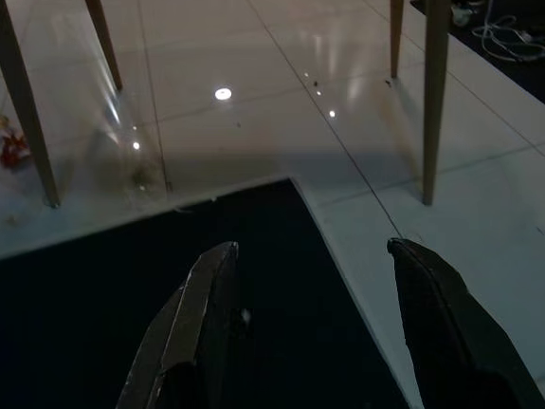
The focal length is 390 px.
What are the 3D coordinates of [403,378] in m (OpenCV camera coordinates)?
(0.263, 0.348, 0.771)

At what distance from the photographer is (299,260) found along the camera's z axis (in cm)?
95.1

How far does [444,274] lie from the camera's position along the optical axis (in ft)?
0.288

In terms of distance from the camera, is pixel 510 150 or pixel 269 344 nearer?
pixel 269 344

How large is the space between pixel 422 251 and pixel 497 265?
965mm

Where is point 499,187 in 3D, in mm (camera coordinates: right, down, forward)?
(636, -48, 1062)

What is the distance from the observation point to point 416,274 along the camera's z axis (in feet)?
0.303

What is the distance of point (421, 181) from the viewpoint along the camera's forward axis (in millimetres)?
1091

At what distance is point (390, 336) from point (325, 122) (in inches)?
28.43

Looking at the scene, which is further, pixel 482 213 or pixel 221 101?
pixel 221 101

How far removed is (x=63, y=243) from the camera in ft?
3.358

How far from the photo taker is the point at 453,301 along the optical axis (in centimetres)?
7.9

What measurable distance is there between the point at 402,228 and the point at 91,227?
82.2 cm

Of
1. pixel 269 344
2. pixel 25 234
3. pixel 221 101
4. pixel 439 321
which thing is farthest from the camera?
pixel 221 101

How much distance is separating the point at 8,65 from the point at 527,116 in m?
1.464

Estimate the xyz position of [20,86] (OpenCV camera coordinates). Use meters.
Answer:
(-0.559, -0.261, 0.872)

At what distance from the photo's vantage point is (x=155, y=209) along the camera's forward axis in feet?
3.542

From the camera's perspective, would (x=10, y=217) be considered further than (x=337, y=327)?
Yes

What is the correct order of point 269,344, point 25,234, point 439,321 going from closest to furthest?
point 439,321, point 269,344, point 25,234

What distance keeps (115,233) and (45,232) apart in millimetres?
190

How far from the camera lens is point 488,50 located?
1507mm

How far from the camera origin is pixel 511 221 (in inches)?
38.88

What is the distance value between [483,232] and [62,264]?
1.067 m
